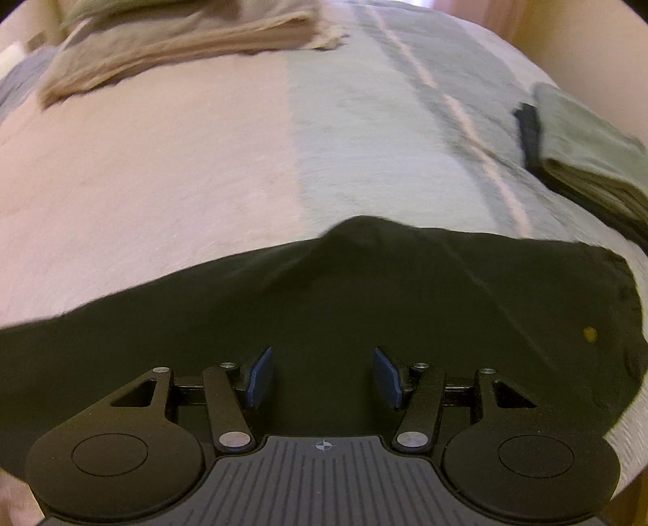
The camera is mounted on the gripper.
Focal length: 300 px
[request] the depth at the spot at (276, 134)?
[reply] 33.2 centimeters.
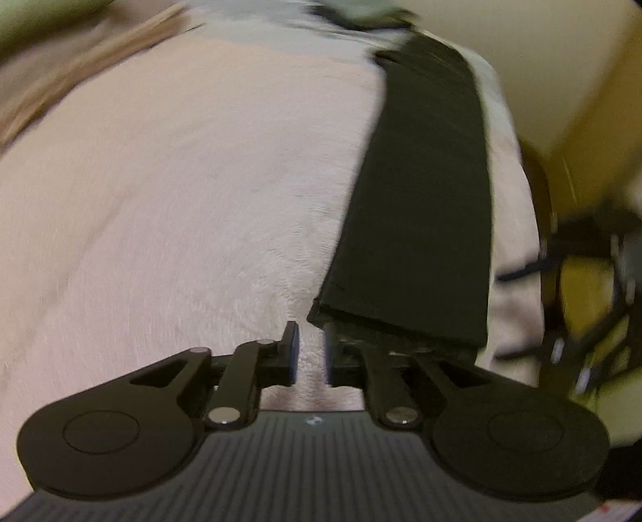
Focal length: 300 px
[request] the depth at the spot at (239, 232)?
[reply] 24.2 centimeters.
